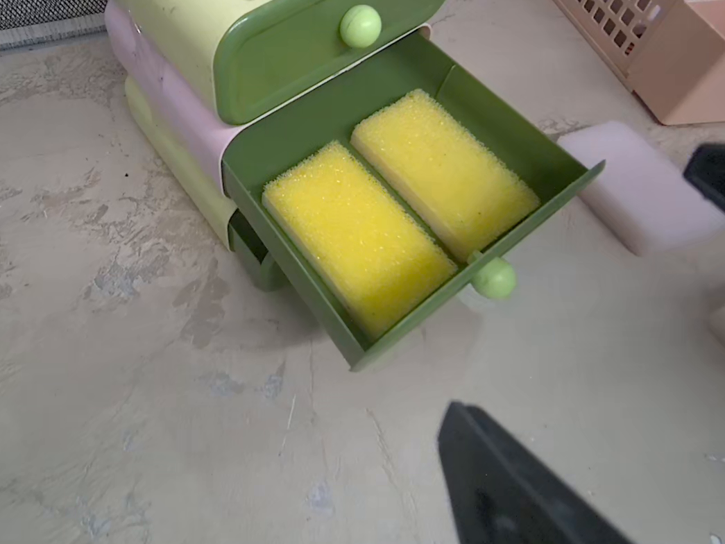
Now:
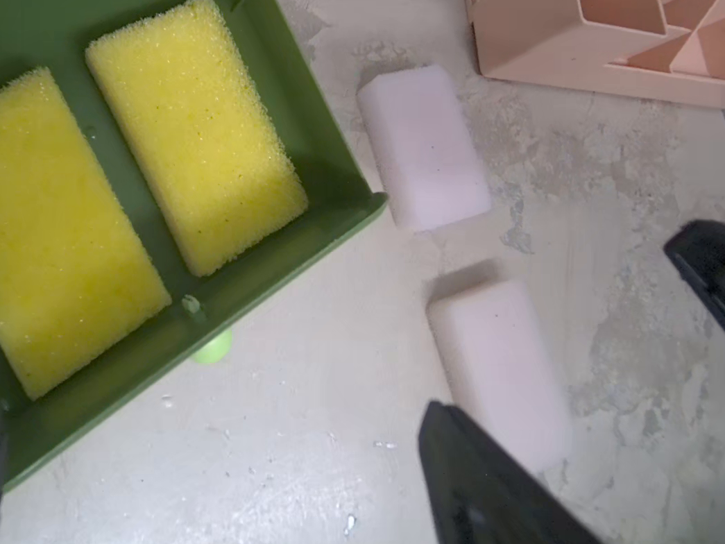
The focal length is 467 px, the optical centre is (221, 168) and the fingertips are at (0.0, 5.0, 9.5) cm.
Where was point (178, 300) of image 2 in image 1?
[464, 263]
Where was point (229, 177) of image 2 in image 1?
[472, 187]
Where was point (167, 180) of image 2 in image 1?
[430, 193]
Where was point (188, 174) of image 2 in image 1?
[443, 189]
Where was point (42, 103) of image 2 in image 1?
[340, 158]
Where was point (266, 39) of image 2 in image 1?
[468, 104]
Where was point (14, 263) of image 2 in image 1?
[348, 247]
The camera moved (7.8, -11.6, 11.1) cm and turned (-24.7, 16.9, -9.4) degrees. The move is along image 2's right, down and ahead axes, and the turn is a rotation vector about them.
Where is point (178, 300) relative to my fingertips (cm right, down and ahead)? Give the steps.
In image 1: (464, 263)
Lens distortion: small
With the camera's turn undone = (464, 263) rotated by (24.7, -16.9, 9.4) degrees = (306, 83)
Parallax in y = 83 - 300 = -217 px
Pixels from centre = 83 - 168 = -85 px
Depth = (focal length × move down - pixels from centre × move ahead) / parallax = (467 × (-11.6) - (-85) × 11.1) / (-217) = (-5417.2 - (-943.5)) / (-217) = -4473.7 / (-217) = 20.6 cm
Right of the camera ≈ -1.9 cm
Down from the camera ≈ 5.5 cm
Offset = (right, down, depth) - fingertips = (-1.9, 5.5, 20.6) - (0.0, 5.0, 9.5) = (-1.9, 0.5, 11.1) cm
Between the fingers? no
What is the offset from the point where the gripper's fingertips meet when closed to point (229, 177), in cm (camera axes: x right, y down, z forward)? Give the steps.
In image 1: (472, 187)
Lens distortion: small
With the camera's turn undone = (472, 187) rotated by (24.7, -16.9, 9.4) degrees = (333, 14)
Parallax in y = 14 - 177 = -163 px
Pixels from centre = 14 - 168 = -154 px
Depth = (focal length × move down - pixels from centre × move ahead) / parallax = (467 × (-11.6) - (-154) × 11.1) / (-163) = (-5417.2 - (-1709.4)) / (-163) = -3707.8 / (-163) = 22.7 cm
Right of the camera = (x - centre x) × depth / focal length = (229 - 221) × 22.7 / 467 = 0.4 cm
Down from the camera = (y - centre y) × depth / focal length = (177 - 168) × 22.7 / 467 = 0.4 cm
Offset = (right, down, depth) - fingertips = (0.4, 0.4, 22.7) - (0.0, 5.0, 9.5) = (0.4, -4.6, 13.2) cm
Between the fingers? no
